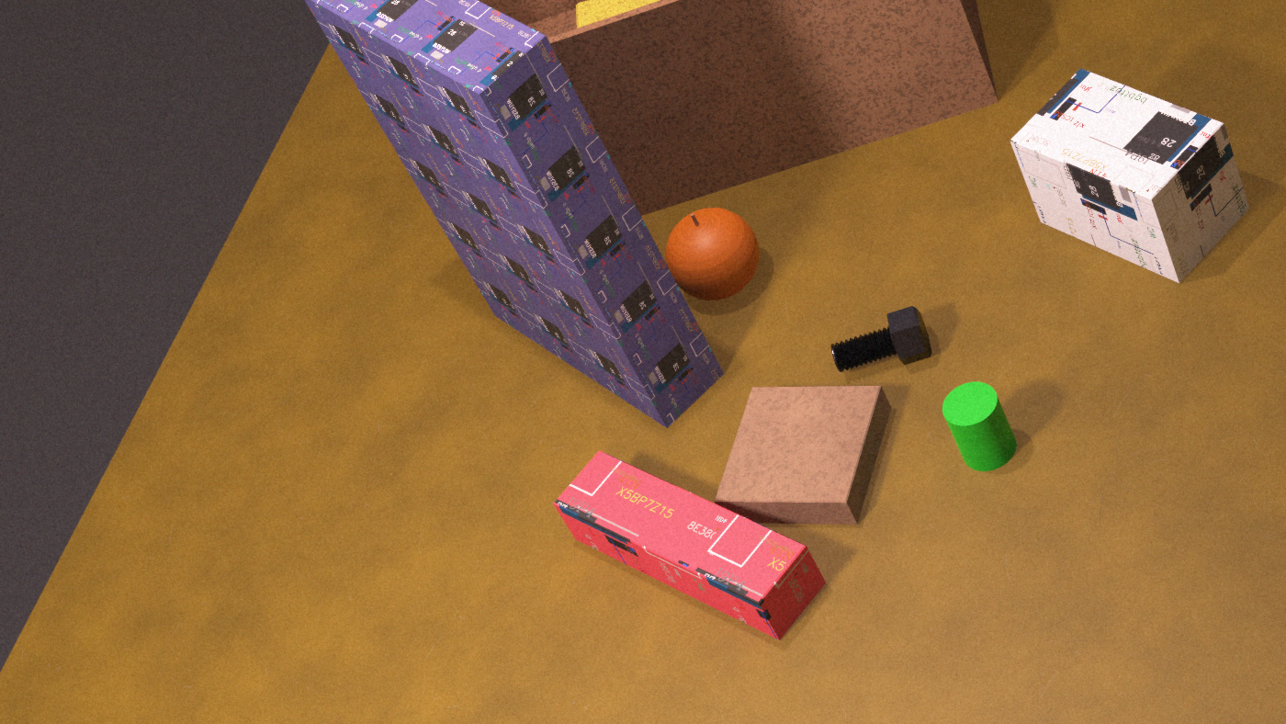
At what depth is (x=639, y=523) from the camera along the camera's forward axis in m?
1.665

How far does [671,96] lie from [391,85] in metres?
0.235

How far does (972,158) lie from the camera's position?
182.9 centimetres

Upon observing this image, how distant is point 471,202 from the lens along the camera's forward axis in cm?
173.4

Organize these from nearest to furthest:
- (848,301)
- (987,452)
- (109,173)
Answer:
(987,452) → (848,301) → (109,173)

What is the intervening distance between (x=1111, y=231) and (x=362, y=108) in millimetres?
675

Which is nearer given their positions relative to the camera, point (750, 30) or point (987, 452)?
point (987, 452)

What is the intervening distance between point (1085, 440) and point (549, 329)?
1.258 ft

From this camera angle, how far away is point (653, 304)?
67.42 inches

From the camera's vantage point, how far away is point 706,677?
1618 millimetres

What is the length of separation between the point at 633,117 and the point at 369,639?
40.1 centimetres

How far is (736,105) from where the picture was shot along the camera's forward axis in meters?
1.846

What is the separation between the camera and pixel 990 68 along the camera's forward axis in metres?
1.878

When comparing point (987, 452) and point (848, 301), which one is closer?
point (987, 452)

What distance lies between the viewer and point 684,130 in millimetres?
1859

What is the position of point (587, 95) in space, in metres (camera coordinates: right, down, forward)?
(-0.038, -0.181, 1.832)

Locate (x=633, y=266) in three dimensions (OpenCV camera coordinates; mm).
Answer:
(-6, -60, 1688)
